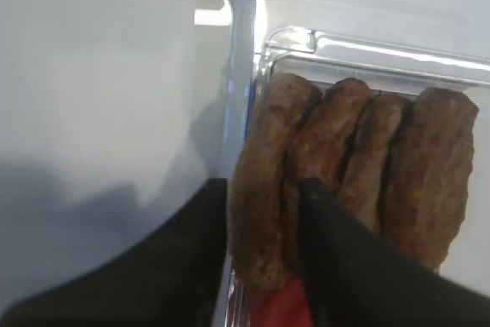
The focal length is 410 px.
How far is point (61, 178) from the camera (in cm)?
19.6
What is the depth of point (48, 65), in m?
0.192
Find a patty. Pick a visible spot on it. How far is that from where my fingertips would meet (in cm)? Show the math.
Where the fingertips would meet: at (264, 209), depth ~ 12.2 cm
Patty: at (289, 98), depth ~ 15.2 cm
Forward = object depth - fingertip depth = 15.2 - 12.2 = 3.0 cm
Right of the fingertips ~ 0.9 cm
Down from the fingertips ~ -3.5 cm
Straight-line distance = sqrt(forward**2 + right**2 + down**2) = sqrt(3.0**2 + 0.9**2 + (-3.5)**2) = 4.7 cm
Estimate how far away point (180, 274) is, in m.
0.068
